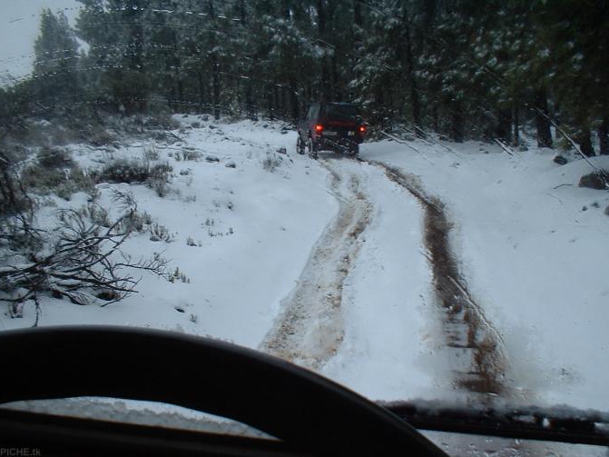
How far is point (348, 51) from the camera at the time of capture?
24.3ft

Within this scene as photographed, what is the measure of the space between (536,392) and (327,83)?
660 centimetres

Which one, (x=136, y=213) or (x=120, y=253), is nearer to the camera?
(x=120, y=253)

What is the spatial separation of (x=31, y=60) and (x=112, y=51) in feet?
7.60

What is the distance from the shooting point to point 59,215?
19.5 feet

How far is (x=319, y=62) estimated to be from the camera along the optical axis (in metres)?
7.72

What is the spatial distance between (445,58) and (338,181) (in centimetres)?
744

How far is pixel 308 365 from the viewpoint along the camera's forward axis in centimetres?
435

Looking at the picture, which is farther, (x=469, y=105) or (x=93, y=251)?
(x=469, y=105)

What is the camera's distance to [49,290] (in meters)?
4.50

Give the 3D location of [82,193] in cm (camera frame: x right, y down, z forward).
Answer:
(-387, -60, 784)

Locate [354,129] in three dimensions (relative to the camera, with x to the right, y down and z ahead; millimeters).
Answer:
(1739, -3439, 15574)

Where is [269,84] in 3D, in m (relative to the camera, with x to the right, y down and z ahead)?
(-0.78, -3.19, 9.91)

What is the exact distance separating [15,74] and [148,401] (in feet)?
16.3

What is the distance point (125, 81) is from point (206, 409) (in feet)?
26.2

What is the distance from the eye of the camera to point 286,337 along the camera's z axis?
16.3 ft

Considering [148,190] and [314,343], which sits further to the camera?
[148,190]

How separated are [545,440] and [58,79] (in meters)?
6.56

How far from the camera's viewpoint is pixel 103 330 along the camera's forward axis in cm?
122

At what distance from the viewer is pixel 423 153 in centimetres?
1215

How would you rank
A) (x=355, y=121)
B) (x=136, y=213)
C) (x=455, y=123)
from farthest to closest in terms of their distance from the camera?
1. (x=355, y=121)
2. (x=455, y=123)
3. (x=136, y=213)

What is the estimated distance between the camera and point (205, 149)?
14.6 meters

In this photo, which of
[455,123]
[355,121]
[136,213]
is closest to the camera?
[136,213]
